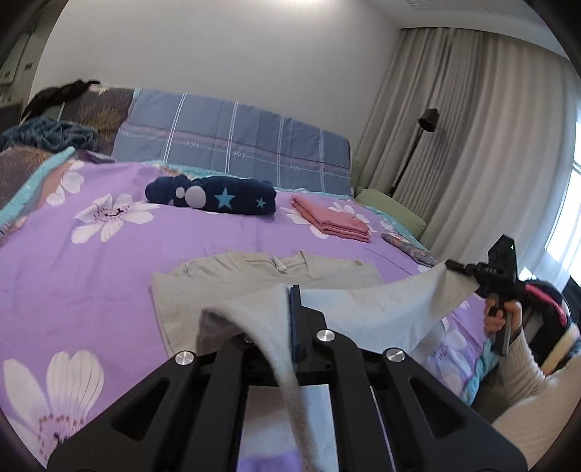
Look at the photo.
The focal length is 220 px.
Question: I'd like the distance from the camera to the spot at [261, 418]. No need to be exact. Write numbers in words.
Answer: Sixteen centimetres

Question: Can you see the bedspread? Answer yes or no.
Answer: Yes

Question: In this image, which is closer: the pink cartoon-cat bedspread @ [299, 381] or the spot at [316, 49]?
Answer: Not in the image

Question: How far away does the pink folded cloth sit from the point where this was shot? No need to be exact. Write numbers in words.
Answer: Sixty-six centimetres

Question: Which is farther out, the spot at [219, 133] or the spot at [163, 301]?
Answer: The spot at [219, 133]

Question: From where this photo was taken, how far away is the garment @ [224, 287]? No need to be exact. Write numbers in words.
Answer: Thirty centimetres

